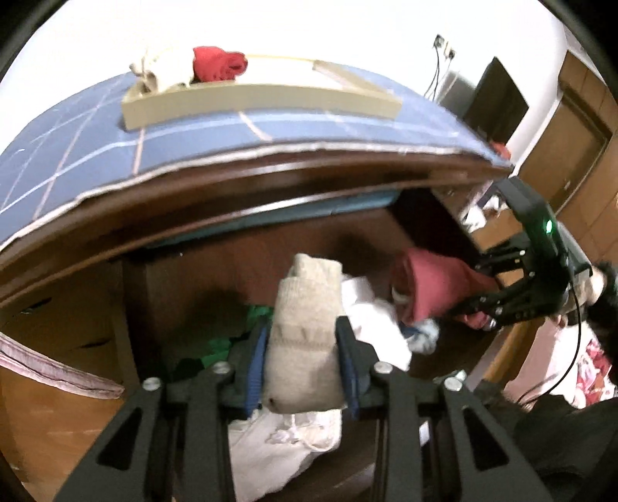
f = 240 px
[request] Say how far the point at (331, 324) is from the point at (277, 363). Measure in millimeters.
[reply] 30 mm.
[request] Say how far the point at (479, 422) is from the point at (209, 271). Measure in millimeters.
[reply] 273 mm.
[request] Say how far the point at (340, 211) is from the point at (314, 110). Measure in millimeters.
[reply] 171 mm.
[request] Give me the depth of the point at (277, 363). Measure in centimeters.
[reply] 9.1 cm.
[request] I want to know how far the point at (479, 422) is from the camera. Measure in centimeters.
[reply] 4.3 cm.
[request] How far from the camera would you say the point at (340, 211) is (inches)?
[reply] 14.1 in.
